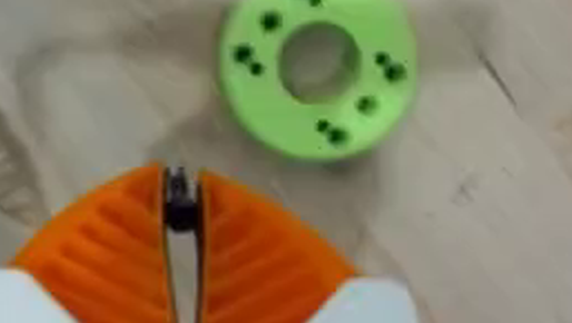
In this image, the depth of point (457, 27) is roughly 397 millimeters.
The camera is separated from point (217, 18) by 382 millimeters.
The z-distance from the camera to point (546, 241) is 421 millimeters.
